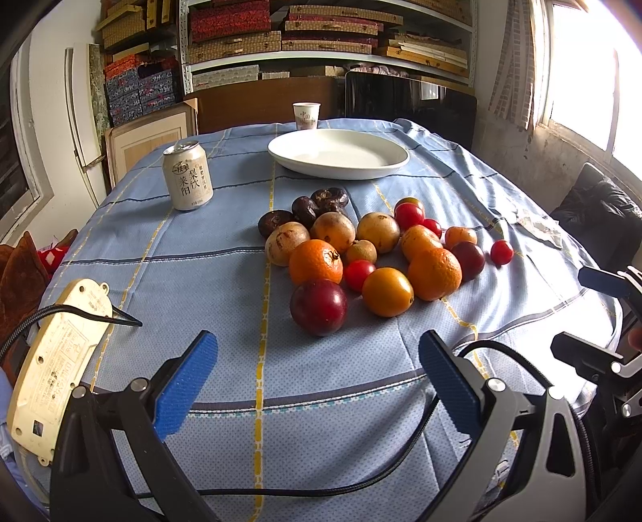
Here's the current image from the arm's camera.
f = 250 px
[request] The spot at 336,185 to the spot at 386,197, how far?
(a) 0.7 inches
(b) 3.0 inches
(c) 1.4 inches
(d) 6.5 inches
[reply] b
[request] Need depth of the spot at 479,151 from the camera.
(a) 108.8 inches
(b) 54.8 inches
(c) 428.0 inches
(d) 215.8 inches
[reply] b
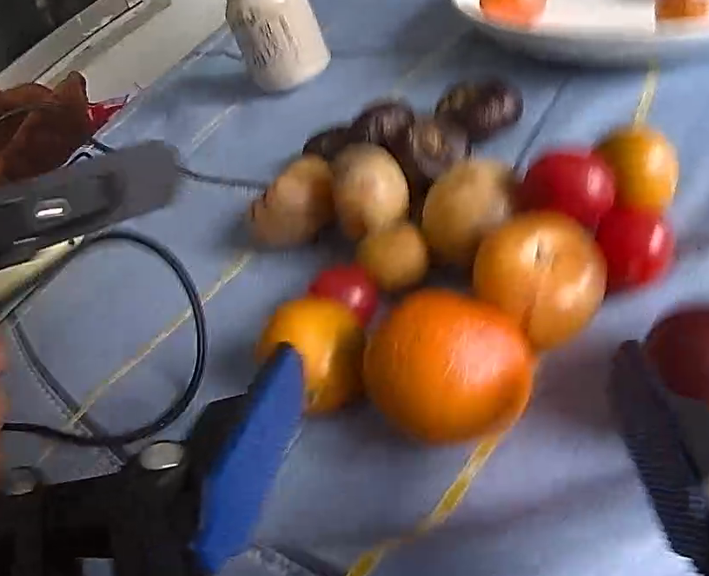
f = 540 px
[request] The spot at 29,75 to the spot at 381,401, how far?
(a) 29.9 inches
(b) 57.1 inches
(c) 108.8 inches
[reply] b
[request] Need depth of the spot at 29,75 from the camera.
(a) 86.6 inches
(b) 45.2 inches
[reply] b
